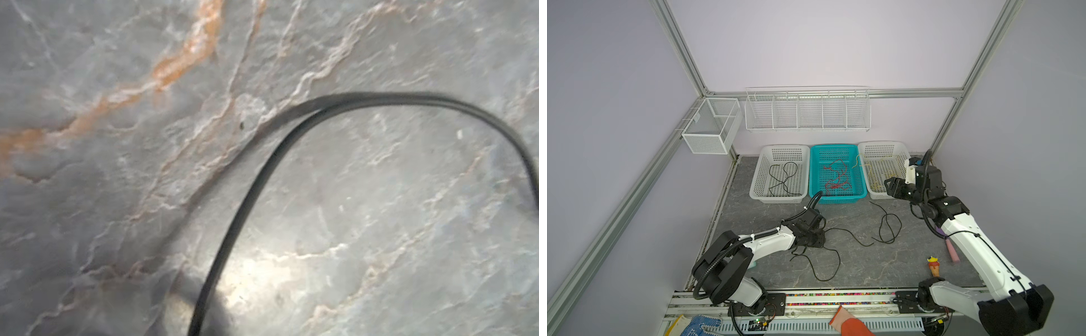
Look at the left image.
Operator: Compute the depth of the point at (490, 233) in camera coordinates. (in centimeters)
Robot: 16.6
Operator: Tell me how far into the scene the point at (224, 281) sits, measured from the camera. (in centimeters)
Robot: 10.5
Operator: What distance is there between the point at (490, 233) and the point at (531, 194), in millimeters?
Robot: 28
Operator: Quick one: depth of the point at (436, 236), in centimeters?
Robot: 15.0
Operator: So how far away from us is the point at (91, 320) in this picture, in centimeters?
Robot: 8.5
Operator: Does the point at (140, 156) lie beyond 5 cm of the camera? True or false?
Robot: true
